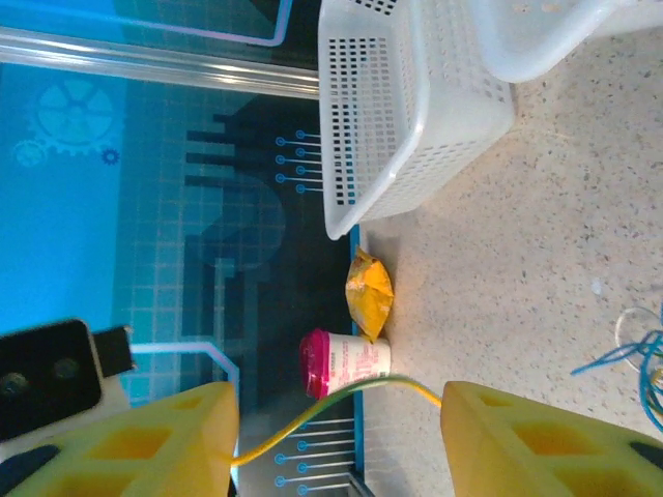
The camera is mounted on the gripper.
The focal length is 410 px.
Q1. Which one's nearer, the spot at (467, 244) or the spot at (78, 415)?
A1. The spot at (78, 415)

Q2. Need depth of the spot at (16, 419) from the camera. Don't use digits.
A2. Six inches

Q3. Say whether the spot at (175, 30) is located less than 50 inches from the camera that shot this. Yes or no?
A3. Yes

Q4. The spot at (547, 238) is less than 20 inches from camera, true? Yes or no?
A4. Yes

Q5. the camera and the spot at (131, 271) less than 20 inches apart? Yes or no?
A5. No

